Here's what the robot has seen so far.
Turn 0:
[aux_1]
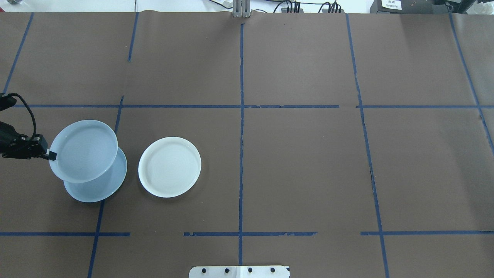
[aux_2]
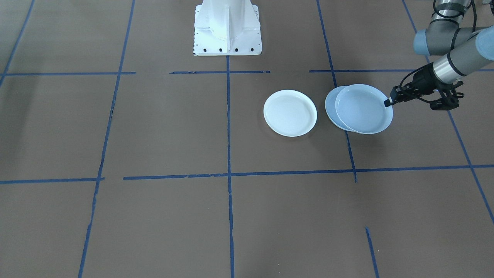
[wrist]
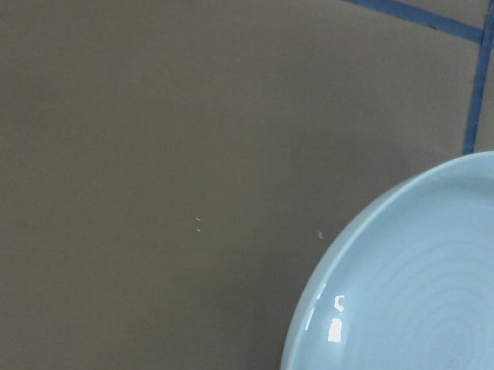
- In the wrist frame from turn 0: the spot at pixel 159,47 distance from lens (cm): 20.9
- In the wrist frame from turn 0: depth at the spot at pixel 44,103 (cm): 19.4
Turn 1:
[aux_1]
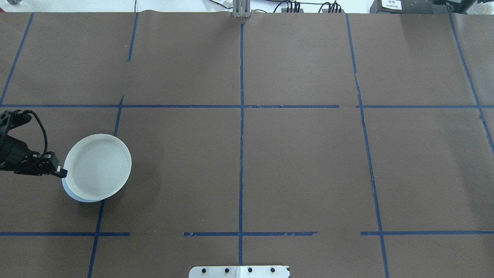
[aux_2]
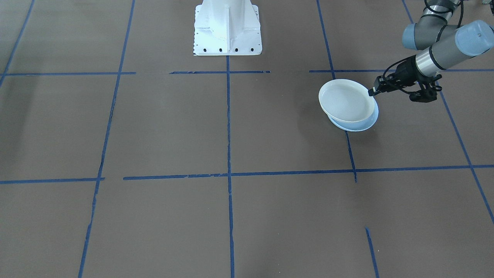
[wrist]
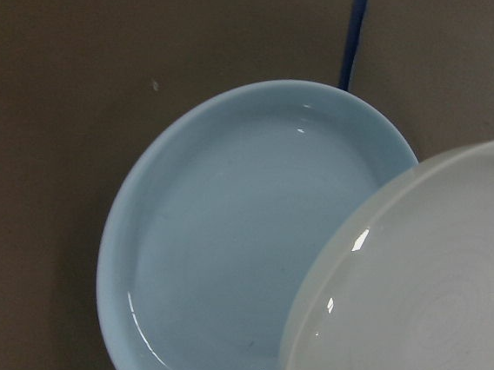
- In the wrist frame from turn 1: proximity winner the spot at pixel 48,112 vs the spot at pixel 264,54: spot at pixel 48,112
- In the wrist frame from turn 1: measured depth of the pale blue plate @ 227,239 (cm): 20.7
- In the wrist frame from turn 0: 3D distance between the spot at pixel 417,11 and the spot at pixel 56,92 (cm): 21.5
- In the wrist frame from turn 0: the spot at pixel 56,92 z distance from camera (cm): 19.6
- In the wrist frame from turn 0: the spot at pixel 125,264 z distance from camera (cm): 21.0
